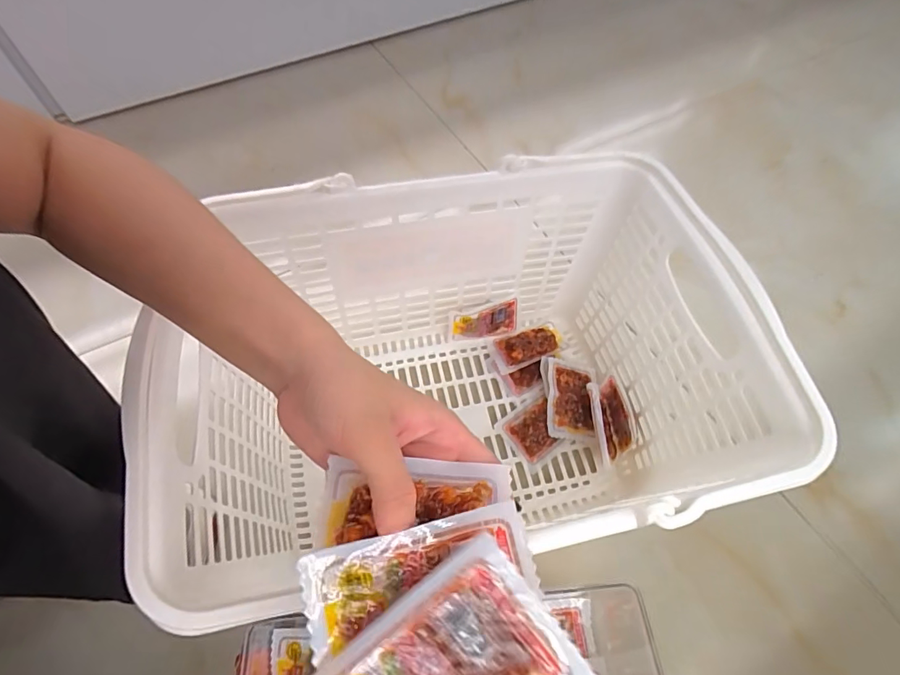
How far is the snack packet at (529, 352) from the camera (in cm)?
56.3
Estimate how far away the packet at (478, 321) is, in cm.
55.6
